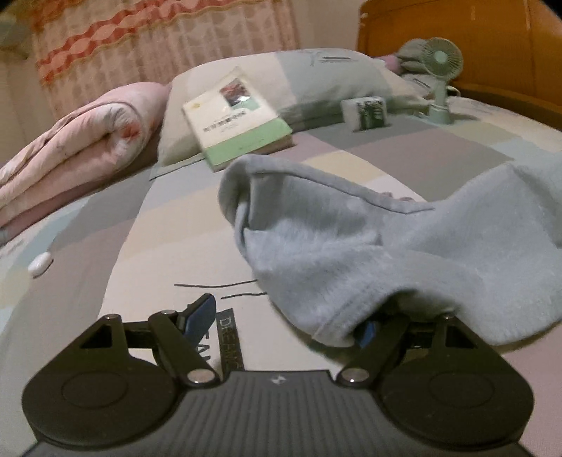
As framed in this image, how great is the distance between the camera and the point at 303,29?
1807mm

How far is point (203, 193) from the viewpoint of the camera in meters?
0.38

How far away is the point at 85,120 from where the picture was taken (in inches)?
20.08

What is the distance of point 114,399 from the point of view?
44 mm

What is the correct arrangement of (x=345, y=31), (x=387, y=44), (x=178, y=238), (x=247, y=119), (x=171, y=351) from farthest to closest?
(x=345, y=31) > (x=387, y=44) > (x=247, y=119) > (x=178, y=238) > (x=171, y=351)

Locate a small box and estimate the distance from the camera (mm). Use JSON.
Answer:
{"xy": [367, 113], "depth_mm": 449}

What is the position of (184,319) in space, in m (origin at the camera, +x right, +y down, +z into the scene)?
(-0.041, 0.036, 0.106)

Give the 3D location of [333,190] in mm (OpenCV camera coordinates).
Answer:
(37, -31, 172)

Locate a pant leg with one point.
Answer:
(351, 239)

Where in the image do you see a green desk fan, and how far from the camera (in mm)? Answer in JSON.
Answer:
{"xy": [439, 81], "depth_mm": 426}

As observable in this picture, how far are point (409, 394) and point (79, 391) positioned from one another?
8.0cm

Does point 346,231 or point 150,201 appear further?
point 150,201

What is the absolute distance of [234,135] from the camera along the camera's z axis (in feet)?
1.56

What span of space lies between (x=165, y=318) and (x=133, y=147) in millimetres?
667

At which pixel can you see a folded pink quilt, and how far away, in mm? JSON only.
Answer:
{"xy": [77, 148], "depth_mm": 551}

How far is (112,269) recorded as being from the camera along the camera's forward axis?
0.26 metres

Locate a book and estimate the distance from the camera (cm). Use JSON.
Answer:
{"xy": [239, 120], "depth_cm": 49.0}

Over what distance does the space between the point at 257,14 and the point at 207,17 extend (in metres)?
0.42

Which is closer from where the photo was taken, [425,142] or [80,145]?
[425,142]

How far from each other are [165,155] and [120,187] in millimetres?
144

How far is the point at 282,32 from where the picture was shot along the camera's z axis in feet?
5.73

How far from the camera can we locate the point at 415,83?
71.3 cm
